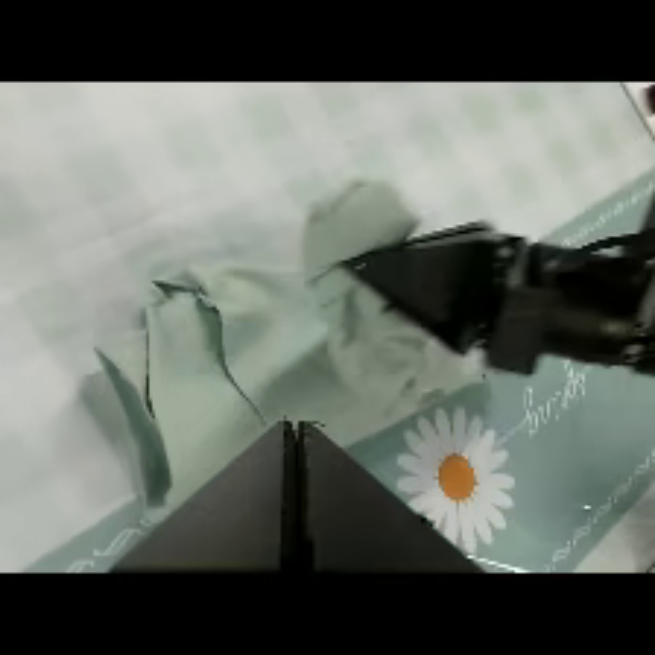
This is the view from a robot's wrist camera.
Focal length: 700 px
closest to cam between point <42, 244> and point <445, 156>?
A) point <42, 244>
B) point <445, 156>
A) point <42, 244>
Determine whether point <86, 135> is positioned at a distance of less than 38 centimetres from the camera.
A) Yes
B) No
B) No
Looking at this photo, what's the depth of point <504, 156>?
A) 147.4 centimetres
B) 654.3 centimetres
C) 70.0 centimetres
D) 310.6 centimetres
C) 70.0 centimetres
Point <378, 358> and point <615, 200>: which of them is farther from the lens?
A) point <615, 200>
B) point <378, 358>
A) point <615, 200>
